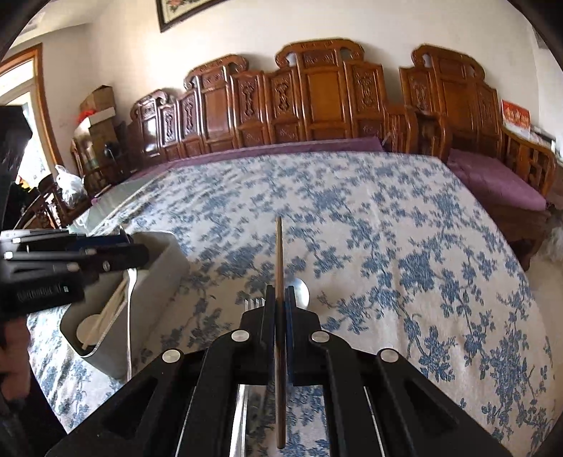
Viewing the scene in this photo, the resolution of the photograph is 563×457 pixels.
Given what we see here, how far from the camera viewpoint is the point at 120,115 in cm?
152.7

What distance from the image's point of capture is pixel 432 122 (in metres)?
0.605

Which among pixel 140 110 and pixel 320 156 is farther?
pixel 140 110

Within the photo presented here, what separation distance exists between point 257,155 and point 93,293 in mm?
1011

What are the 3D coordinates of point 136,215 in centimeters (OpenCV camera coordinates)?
(-38.3, -3.9, 49.3)

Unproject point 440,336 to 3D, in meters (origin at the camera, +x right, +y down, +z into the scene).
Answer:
(0.153, 0.101, 0.151)

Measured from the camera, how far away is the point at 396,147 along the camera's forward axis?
79.1cm

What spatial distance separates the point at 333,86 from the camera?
3.367ft

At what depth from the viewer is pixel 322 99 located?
1073 mm

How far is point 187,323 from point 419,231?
1.085 ft

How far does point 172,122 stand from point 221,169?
1202mm

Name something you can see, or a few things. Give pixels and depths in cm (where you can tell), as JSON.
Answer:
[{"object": "table", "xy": [406, 219], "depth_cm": 30.7}, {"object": "chopstick", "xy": [280, 255]}]

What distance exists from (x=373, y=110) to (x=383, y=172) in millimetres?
802

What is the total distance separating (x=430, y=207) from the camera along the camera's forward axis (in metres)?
0.323

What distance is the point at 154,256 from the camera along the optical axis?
1.031 feet

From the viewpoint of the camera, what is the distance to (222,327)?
8.20 inches

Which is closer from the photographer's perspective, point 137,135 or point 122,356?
point 122,356

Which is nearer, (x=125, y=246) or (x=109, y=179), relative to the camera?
(x=125, y=246)
